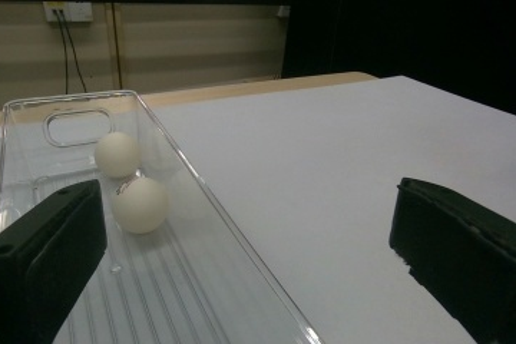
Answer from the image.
[request] Could you tell me the width of the white table tennis ball @ column 116, row 151?
(A) 2 centimeters (B) 6 centimeters (C) 4 centimeters
[reply] C
[request] Which one is deeper in the image, the tray or the white table tennis ball @ column 116, row 151?
(A) the white table tennis ball (B) the tray
[reply] A
